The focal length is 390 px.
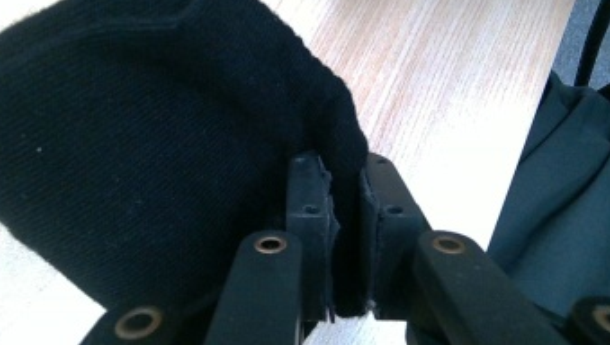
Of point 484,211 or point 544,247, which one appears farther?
point 544,247

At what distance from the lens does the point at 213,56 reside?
0.069 m

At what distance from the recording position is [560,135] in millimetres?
216

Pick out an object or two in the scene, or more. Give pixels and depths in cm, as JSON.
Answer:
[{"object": "black knitted cloth", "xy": [121, 126], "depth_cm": 6.6}]

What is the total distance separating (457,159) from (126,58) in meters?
0.117

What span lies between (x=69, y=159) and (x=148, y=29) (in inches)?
0.96

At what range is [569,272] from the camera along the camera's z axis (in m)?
0.191

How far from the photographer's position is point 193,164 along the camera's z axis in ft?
0.248

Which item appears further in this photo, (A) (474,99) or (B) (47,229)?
(A) (474,99)

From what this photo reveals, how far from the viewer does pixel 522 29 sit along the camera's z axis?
0.157m

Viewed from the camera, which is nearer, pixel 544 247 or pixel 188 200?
pixel 188 200

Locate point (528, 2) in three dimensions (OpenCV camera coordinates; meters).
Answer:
(0.092, -0.070, 0.159)

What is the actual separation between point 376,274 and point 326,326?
0.055 m

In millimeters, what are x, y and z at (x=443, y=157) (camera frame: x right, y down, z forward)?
(50, -6, 141)

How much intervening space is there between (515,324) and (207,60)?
0.207 ft

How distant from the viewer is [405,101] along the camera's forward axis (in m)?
0.141

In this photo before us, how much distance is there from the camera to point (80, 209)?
0.212 ft

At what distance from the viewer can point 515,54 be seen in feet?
0.507
